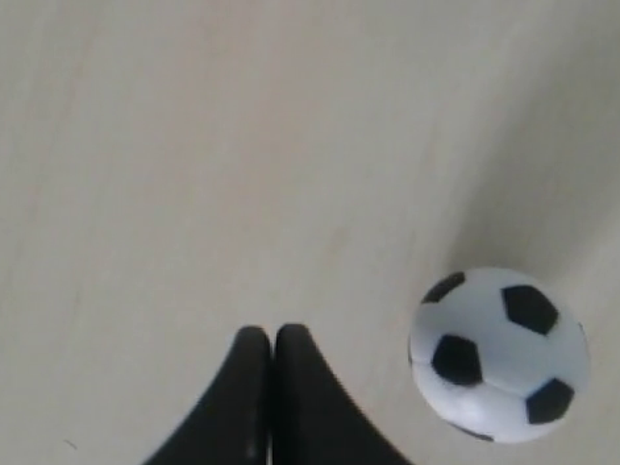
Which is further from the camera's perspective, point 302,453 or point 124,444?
point 124,444

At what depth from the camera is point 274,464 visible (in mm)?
102

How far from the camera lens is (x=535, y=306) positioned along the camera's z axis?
126mm

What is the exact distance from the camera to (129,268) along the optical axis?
0.496 feet

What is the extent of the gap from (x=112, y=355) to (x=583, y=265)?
0.113m

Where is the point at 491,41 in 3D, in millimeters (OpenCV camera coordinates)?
(39, -41, 141)

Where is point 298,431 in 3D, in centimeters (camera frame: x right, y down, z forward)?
(-0.2, 2.5, 8.3)

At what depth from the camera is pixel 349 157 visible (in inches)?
5.76

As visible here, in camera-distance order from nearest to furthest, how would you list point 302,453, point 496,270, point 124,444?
point 302,453, point 496,270, point 124,444

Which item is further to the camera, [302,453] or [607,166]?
[607,166]

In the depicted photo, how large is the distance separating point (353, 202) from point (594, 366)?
7.0 centimetres

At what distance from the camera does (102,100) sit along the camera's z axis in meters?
0.142

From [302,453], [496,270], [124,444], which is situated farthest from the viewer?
[124,444]

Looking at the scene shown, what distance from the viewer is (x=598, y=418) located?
0.163 metres

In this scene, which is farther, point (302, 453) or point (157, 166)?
point (157, 166)

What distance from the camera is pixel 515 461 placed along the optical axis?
0.165m

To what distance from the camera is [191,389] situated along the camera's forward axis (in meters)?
0.159

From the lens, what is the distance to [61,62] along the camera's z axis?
139 millimetres

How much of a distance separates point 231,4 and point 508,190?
74 millimetres

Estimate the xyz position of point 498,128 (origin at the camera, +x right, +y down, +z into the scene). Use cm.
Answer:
(4.2, -2.3, 14.6)

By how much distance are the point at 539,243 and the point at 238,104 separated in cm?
7.5

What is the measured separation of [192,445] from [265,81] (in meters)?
0.087

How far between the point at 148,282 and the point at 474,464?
91 millimetres
